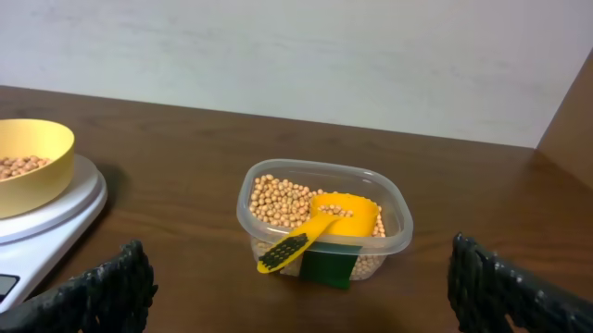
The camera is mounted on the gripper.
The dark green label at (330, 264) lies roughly 18.0 cm from the fingertips.
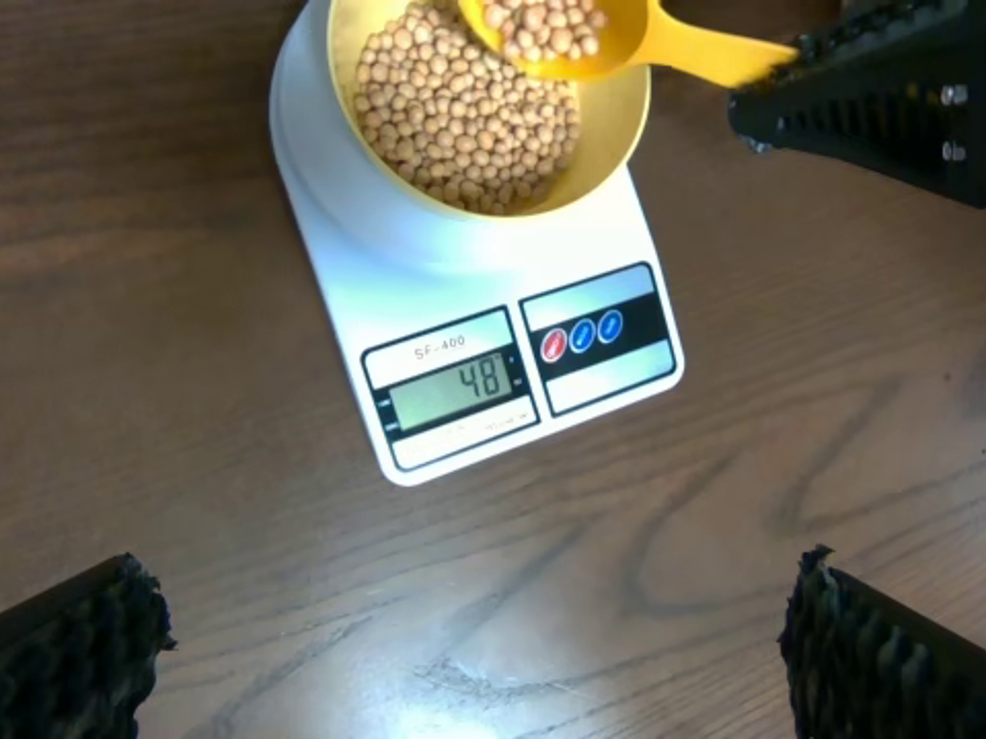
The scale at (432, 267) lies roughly 19.3 cm from the fingertips.
